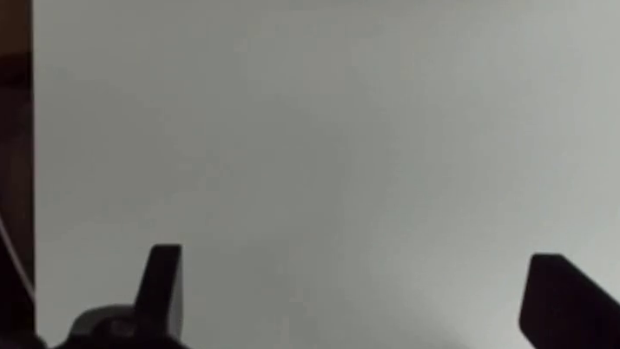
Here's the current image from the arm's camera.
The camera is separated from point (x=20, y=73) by 130.2 cm.
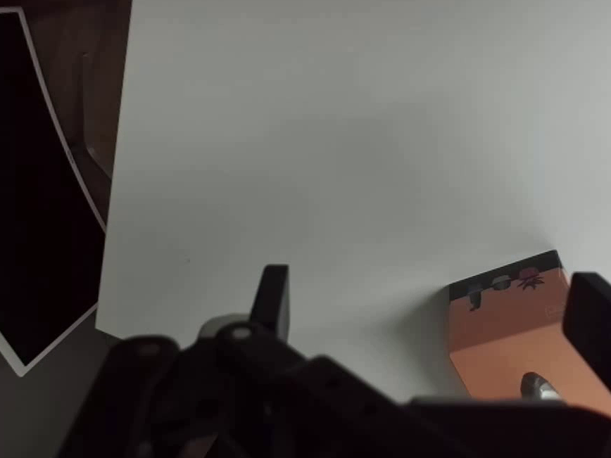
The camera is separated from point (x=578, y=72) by 43.7 cm.
